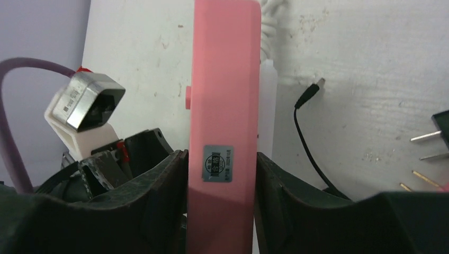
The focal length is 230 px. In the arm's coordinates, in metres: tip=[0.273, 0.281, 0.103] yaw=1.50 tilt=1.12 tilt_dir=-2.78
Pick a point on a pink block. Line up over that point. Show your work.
Pink block: at (222, 100)
Where the gripper would land: (284, 152)
Offset right in the image ≈ 0.033 m (as if seen from straight overhead; perspective puts the point's pixel left of the landing spot)
Offset up in the image ≈ 0.026 m
Image right, in the arm's axes = (cos(yaw), sin(yaw)) = (cos(1.50), sin(1.50)) = (0.071, 0.997)
Image up, in the arm's axes = (-sin(yaw), cos(yaw)) = (-0.997, 0.071)
Move = offset right × image right + offset up × image up = 0.033 × (0.071, 0.997) + 0.026 × (-0.997, 0.071) = (-0.024, 0.035) m
Target = tip + move = (0.273, 0.281) + (-0.024, 0.035) = (0.249, 0.316) m
Length of the move = √((-0.024)² + 0.035²) = 0.042 m
Lined up before moving (within 0.02 m)? 0.042 ≥ 0.02, so no
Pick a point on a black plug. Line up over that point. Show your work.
Black plug: at (440, 118)
Where the gripper would land: (284, 152)
Offset right in the image ≈ 0.111 m
Offset up in the image ≈ 0.021 m
Image right, in the arm's axes = (cos(yaw), sin(yaw)) = (cos(1.50), sin(1.50)) = (0.071, 0.997)
Image up, in the arm's axes = (-sin(yaw), cos(yaw)) = (-0.997, 0.071)
Move = offset right × image right + offset up × image up = 0.111 × (0.071, 0.997) + 0.021 × (-0.997, 0.071) = (-0.013, 0.112) m
Target = tip + move = (0.273, 0.281) + (-0.013, 0.112) = (0.260, 0.393) m
Length of the move = √((-0.013)² + 0.112²) = 0.113 m
Lined up before moving (within 0.02 m)? 0.113 ≥ 0.02, so no
